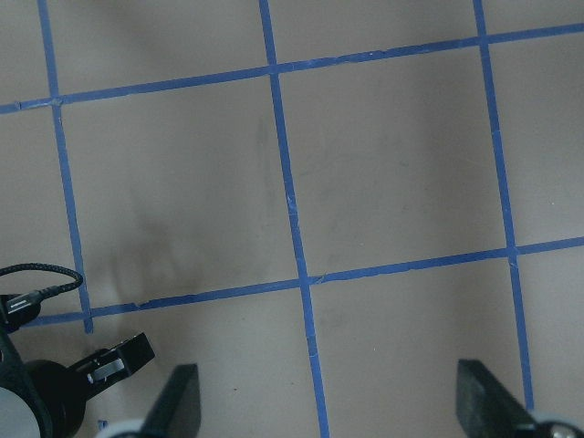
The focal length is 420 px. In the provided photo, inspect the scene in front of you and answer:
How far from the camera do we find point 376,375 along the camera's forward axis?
18.92 inches

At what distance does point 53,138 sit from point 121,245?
0.140m

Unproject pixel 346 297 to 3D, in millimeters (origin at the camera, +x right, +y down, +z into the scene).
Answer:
(59, 88, 478)

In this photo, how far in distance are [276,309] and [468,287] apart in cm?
21.8

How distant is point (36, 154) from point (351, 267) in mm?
372

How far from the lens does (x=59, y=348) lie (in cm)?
47.4

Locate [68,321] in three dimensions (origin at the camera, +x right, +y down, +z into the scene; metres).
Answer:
(-0.252, 0.115, 0.474)

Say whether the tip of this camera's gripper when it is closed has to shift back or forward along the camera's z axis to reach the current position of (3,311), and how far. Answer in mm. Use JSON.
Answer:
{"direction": "forward", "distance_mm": 173}

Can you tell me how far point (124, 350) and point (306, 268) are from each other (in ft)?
0.660

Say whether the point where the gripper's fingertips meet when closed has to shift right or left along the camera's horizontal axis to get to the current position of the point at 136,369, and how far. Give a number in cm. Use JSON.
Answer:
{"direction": "left", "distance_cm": 15.8}

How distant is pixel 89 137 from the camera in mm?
469

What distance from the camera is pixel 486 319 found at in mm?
481

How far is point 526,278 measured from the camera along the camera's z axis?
48.0cm

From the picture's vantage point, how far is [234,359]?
1.567ft

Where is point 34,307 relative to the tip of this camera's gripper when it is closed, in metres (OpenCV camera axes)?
(-0.230, 0.016, 0.196)

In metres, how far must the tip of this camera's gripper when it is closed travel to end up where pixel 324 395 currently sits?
0.351

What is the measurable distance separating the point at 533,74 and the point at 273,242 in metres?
0.347

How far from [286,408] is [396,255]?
0.213 metres

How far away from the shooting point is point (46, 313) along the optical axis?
47.3cm

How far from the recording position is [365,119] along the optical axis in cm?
47.3

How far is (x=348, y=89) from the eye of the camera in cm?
47.2

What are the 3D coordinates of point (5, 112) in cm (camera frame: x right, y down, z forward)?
(-32.0, -11.8, 46.7)
